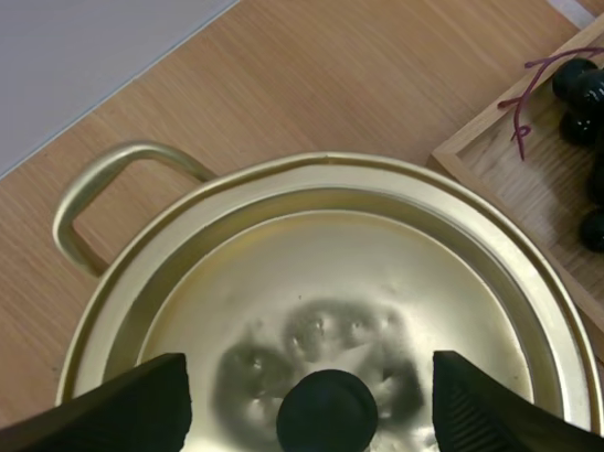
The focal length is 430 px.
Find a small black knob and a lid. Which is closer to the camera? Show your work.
Small black knob: pixel (327, 419), depth ≈ 10.8 cm
Lid: pixel (297, 267), depth ≈ 14.5 cm
Depths: 10.8 < 14.5
Answer: small black knob
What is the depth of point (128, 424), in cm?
8.8
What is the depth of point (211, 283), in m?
0.146
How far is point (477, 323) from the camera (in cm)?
14.0
